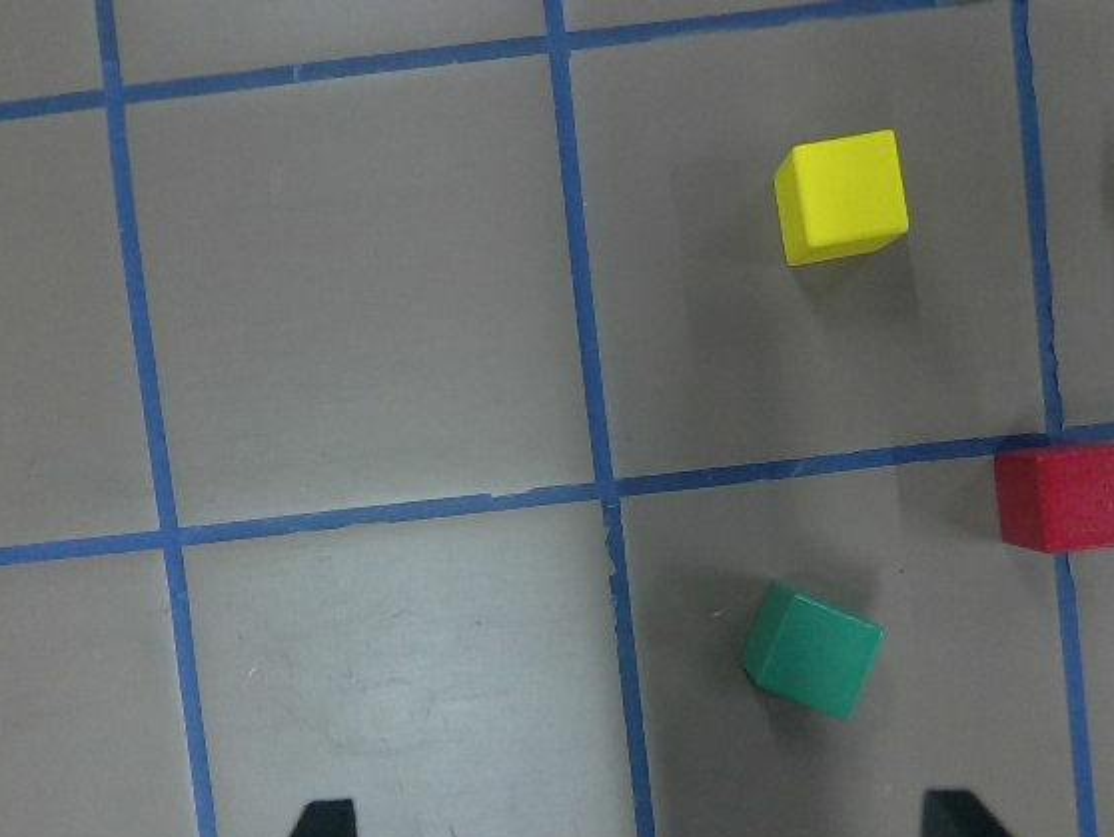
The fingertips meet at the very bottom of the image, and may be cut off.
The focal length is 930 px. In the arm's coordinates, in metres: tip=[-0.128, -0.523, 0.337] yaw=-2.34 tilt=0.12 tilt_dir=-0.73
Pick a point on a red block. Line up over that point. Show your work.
Red block: at (1067, 498)
Spot straight below the gripper: (592, 591)
Error right in the picture ~ 0.229 m
Error up in the picture ~ 0.046 m
Picture right, in the arm's axes = (cos(yaw), sin(yaw)) = (cos(-2.34), sin(-2.34)) = (-0.696, -0.718)
Picture up, in the arm's axes = (-sin(yaw), cos(yaw)) = (0.718, -0.696)
Move = error right * picture right + error up * picture up = 0.229 * (-0.696, -0.718) + 0.046 * (0.718, -0.696) = (-0.126, -0.196) m
Target = tip + move = (-0.128, -0.523) + (-0.126, -0.196) = (-0.254, -0.719) m
Length of the move = sqrt((-0.126)**2 + (-0.196)**2) = 0.233 m
Lined up to begin with (within 0.02 m)? 0.233 >= 0.02, so no
